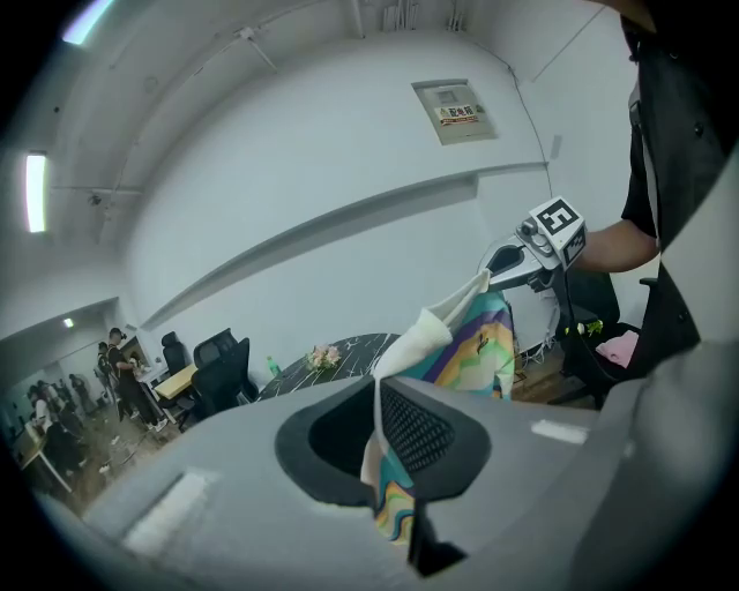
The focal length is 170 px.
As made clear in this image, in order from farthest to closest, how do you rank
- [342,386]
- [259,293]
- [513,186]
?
[259,293]
[513,186]
[342,386]

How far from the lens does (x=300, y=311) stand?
131.5 cm

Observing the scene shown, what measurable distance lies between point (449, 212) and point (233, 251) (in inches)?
62.42

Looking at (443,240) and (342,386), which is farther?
(443,240)

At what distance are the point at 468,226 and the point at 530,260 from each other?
3.371ft

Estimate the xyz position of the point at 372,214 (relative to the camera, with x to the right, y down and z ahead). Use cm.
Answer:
(-0.4, -51.0, 112.0)

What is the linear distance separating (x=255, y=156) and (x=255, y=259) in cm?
79.2

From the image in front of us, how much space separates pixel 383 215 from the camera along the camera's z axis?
111.4 centimetres

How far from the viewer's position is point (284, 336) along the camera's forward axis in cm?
138.2

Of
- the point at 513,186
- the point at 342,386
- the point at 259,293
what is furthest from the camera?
the point at 259,293

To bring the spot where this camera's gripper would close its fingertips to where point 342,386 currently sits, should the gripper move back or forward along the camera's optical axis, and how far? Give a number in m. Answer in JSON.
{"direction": "back", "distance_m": 0.019}

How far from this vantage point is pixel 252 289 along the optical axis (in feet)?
4.318

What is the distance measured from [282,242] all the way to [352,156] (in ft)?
2.578

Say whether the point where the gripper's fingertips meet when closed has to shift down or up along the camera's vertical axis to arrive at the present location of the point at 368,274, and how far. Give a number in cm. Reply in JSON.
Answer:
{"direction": "up", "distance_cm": 16.3}

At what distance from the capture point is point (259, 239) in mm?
1064

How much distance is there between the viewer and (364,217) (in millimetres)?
1129

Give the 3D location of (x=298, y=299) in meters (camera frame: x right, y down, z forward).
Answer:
(-0.578, 0.076, 1.295)

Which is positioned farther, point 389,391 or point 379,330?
point 379,330

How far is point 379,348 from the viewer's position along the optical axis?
820 millimetres

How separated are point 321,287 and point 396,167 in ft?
3.104

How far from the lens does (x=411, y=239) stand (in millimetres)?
1133

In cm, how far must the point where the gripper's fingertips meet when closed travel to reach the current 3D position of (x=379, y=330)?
121.5

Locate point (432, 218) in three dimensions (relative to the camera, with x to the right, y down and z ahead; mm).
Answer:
(399, -478, 1093)

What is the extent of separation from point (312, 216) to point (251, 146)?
0.817m

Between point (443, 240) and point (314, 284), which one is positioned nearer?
point (443, 240)

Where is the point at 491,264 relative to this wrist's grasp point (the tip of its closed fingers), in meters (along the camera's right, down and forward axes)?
(0.195, -0.096, 0.156)

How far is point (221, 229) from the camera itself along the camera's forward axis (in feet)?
3.516
